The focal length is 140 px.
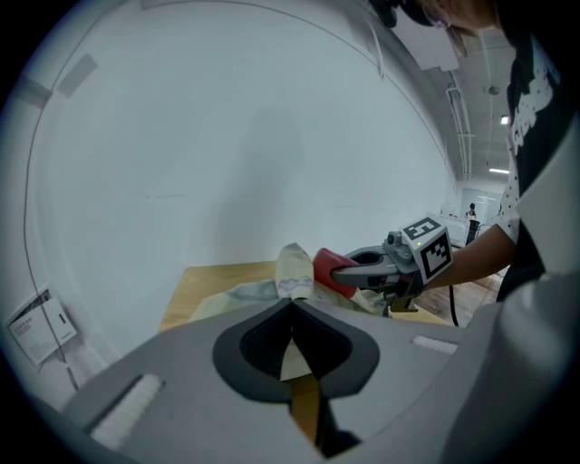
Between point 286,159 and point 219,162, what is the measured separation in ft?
0.78

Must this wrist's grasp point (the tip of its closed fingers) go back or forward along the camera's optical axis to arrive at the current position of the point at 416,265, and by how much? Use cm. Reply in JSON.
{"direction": "forward", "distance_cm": 4.6}

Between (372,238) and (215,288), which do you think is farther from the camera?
(372,238)

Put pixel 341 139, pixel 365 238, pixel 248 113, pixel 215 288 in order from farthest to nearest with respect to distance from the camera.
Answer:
1. pixel 365 238
2. pixel 341 139
3. pixel 248 113
4. pixel 215 288

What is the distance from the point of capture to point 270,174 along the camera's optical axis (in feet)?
1.53

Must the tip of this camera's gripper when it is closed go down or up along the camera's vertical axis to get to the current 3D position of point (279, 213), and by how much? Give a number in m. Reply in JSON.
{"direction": "up", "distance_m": 0.119}

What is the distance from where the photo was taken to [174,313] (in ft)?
0.72

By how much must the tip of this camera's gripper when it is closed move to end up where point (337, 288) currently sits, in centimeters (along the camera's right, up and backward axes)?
(7.6, -5.1, -11.7)

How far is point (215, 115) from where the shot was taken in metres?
0.34

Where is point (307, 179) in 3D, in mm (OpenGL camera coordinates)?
(68, 205, -530)

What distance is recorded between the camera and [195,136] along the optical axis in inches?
13.11

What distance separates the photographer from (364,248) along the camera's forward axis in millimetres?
250

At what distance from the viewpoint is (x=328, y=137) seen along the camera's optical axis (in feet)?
1.71

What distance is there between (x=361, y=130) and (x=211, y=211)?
81.5cm

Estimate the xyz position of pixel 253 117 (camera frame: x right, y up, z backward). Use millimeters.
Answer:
(-132, 399, -390)

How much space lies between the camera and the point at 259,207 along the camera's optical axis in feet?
1.57

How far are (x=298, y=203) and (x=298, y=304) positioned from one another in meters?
0.47

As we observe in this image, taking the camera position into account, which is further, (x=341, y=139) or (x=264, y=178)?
(x=341, y=139)

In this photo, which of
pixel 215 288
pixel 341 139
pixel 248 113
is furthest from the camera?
pixel 341 139

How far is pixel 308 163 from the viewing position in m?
0.51

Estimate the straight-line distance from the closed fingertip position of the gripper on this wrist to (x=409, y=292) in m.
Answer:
0.19

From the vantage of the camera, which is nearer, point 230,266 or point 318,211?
point 230,266

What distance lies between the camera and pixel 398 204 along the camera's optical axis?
86.7 centimetres

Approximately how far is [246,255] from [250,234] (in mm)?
83

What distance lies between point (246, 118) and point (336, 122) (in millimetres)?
407

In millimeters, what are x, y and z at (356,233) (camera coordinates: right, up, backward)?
(368, -16, -720)

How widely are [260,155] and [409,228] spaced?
474 millimetres
